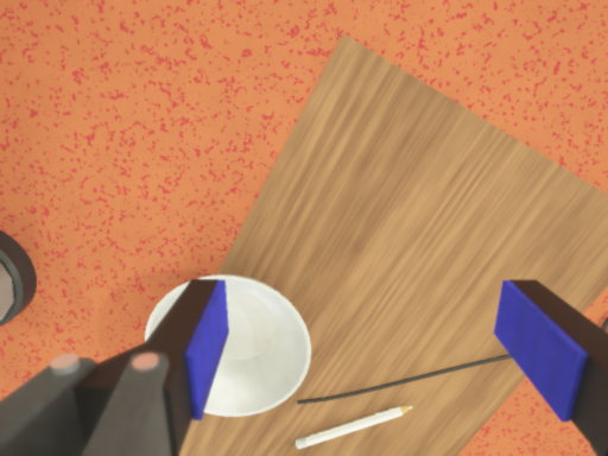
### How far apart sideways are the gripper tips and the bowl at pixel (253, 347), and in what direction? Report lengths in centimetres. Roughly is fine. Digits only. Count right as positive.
-6

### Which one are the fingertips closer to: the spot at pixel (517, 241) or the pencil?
spot at pixel (517, 241)

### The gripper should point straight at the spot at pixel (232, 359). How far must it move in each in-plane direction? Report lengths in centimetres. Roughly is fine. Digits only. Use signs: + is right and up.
-8, -17

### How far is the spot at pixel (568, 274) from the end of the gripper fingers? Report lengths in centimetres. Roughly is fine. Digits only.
30

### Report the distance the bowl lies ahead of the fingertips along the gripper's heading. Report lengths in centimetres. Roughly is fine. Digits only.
20

